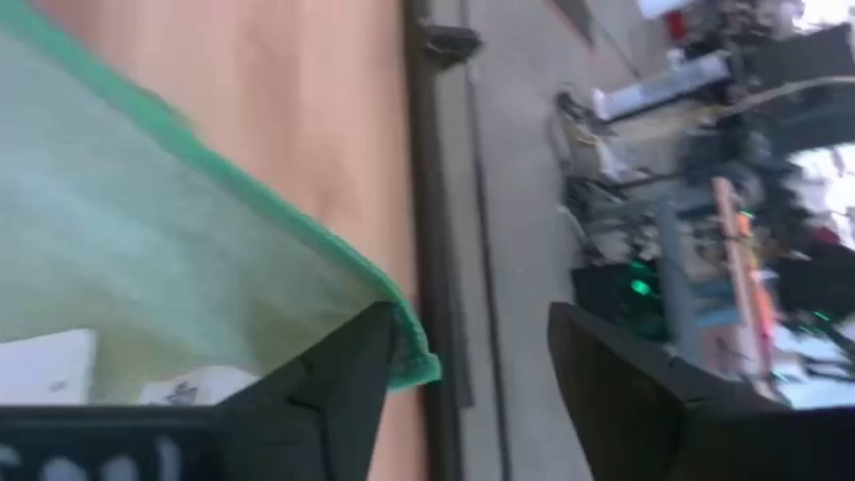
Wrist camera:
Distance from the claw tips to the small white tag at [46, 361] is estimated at 15 cm.
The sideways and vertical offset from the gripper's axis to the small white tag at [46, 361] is 15 cm left and 4 cm down.
